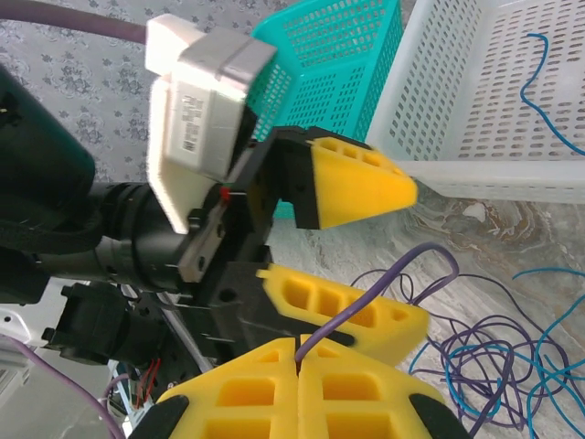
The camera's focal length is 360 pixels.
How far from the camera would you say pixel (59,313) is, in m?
Roughly 0.375 m from the viewpoint.

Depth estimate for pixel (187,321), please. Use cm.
The camera is 14.6 cm from pixel (187,321).

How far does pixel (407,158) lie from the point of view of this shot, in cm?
The depth is 33.9 cm.

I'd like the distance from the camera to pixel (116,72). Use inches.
About 24.6 in from the camera.

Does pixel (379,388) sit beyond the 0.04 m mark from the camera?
yep

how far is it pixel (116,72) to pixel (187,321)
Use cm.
Around 62.8 cm, point to point.

